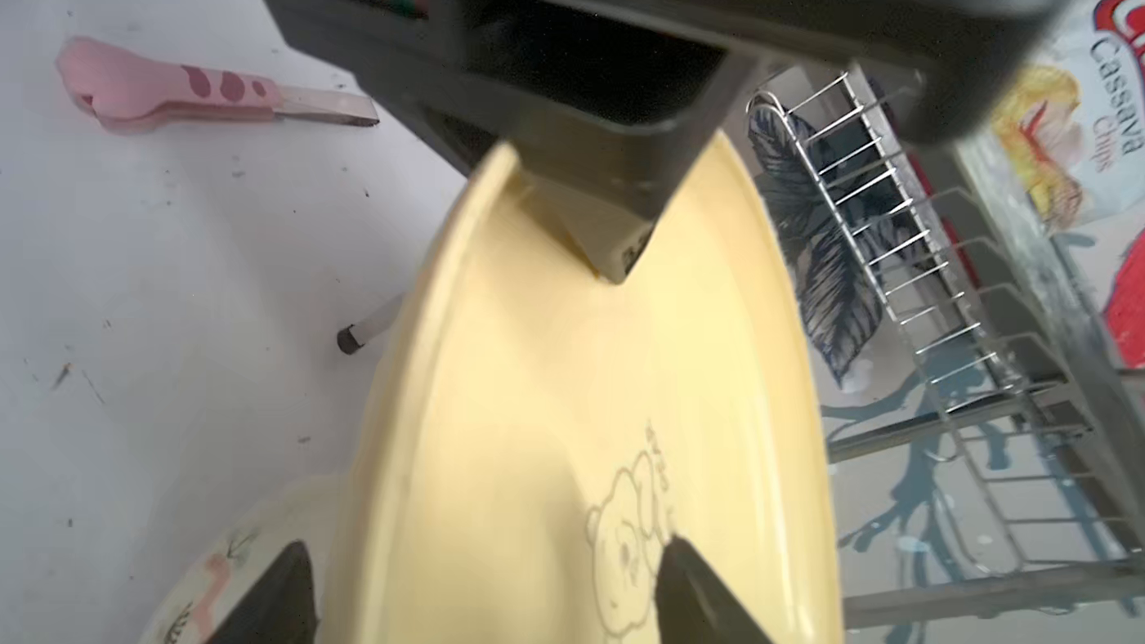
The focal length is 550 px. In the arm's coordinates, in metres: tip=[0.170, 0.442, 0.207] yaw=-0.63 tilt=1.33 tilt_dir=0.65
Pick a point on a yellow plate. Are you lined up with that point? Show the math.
Yellow plate: pixel (588, 417)
Spot straight below the gripper: (485, 566)
Gap right in the picture ≈ 0.021 m
Gap up in the picture ≈ 0.029 m
Picture right, in the arm's axes = (cos(yaw), sin(yaw)) = (cos(-0.63), sin(-0.63)) = (0.808, -0.589)
Picture up, in the arm's axes = (-sin(yaw), cos(yaw)) = (0.589, 0.808)
Move = gap right × picture right + gap up × picture up = 0.021 × (0.808, -0.589) + 0.029 × (0.589, 0.808) = (0.034, 0.011) m
New position = tip + move = (0.170, 0.442) + (0.034, 0.011) = (0.204, 0.453) m
Length of the move = √(0.034² + 0.011²) = 0.036 m
Lined up (within 0.02 m)? 0.036 ≥ 0.02, so no
